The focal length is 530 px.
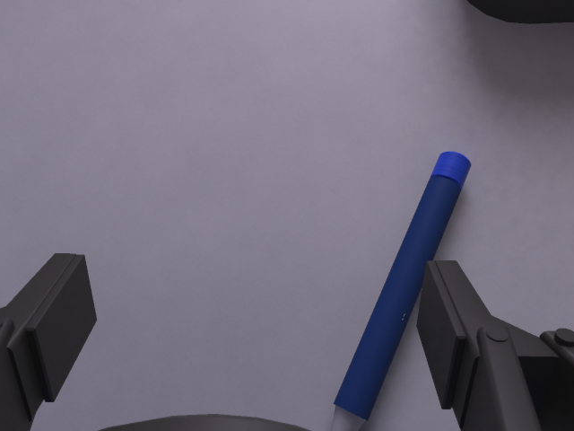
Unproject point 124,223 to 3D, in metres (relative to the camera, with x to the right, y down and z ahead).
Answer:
(-0.062, 0.003, 0.202)

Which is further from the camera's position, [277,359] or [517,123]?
[517,123]

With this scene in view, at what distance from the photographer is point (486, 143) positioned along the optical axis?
20.3 centimetres

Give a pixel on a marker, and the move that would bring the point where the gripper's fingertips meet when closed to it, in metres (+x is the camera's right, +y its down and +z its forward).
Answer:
(399, 294), offset (0.046, 0.004, 0.022)

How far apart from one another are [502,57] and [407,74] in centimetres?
3.9

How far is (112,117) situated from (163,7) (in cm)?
5.6

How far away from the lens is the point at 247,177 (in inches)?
8.07

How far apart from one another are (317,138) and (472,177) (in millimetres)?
60

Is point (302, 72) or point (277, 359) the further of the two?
point (302, 72)

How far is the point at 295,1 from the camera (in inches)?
9.07

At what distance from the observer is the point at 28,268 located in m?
0.20

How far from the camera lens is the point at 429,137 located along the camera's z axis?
20.5 centimetres

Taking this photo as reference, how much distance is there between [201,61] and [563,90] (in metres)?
0.15

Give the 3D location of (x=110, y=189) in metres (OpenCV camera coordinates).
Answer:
(-0.068, -0.010, 0.207)

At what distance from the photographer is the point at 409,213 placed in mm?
196

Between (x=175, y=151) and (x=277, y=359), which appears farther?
(x=175, y=151)

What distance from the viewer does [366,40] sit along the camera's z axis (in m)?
0.22

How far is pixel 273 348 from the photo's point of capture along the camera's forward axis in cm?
18.3
